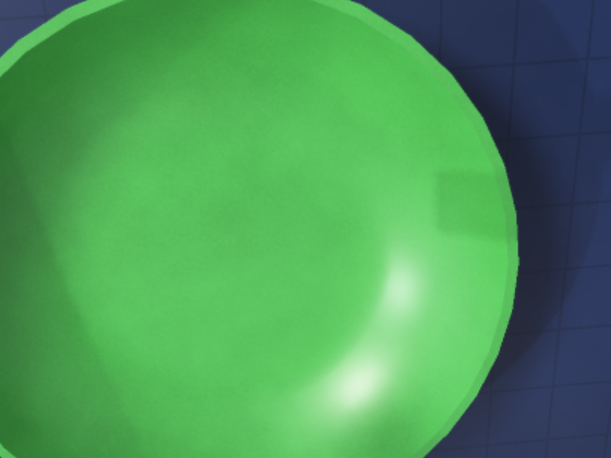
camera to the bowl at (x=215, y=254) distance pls About 0.227m from the camera.
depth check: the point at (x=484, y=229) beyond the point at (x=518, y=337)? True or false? False.
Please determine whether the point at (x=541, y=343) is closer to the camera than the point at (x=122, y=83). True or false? False.
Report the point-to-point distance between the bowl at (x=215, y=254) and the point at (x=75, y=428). Approximately 0.071m.
